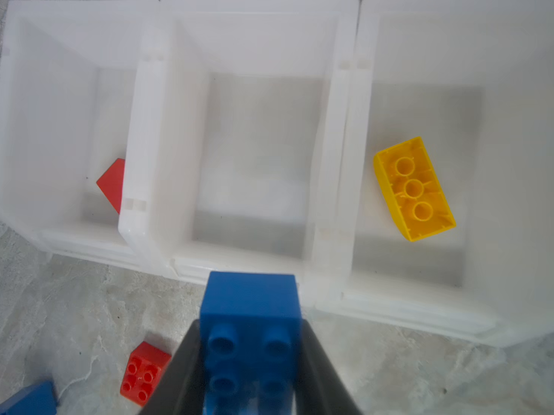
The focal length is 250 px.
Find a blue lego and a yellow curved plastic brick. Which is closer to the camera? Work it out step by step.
Blue lego: pixel (250, 307), depth ≈ 7.9 cm
Yellow curved plastic brick: pixel (413, 194), depth ≈ 18.1 cm
Compare the depths: 7.9 < 18.1
Closer: blue lego
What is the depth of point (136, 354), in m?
0.22
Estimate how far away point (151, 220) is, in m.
0.16
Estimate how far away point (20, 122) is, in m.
0.19
